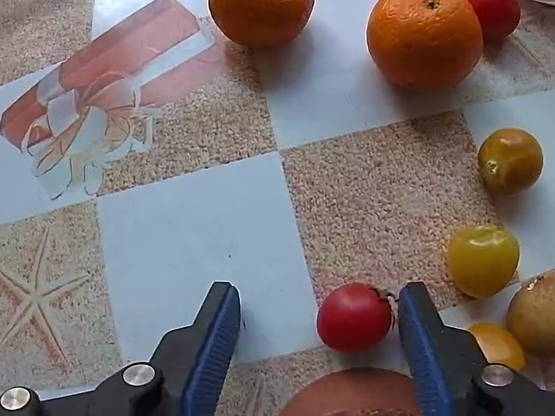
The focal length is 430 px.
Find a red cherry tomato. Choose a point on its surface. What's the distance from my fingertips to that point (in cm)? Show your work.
Where the fingertips would meet: at (317, 293), depth ~ 13.1 cm
Red cherry tomato: at (354, 317), depth ~ 11.0 cm
Forward = object depth - fingertip depth = 11.0 - 13.1 = -2.1 cm
Right of the fingertips ~ 1.0 cm
Down from the fingertips ~ 0.1 cm
Total distance = sqrt(forward**2 + right**2 + down**2) = sqrt((-2.1)**2 + 1.0**2 + 0.1**2) = 2.3 cm
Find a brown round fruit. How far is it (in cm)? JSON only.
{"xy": [552, 313], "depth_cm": 10.4}
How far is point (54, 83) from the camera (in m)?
0.15
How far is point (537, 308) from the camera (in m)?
0.11
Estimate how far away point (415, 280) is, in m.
0.13
